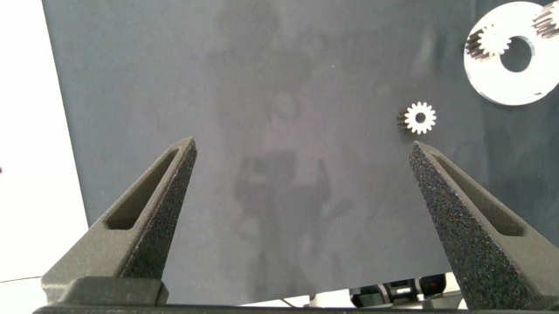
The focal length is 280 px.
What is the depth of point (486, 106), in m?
0.403
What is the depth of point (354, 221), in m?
0.409
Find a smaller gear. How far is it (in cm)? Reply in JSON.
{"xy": [416, 119], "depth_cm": 38.7}
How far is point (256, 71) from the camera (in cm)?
39.7
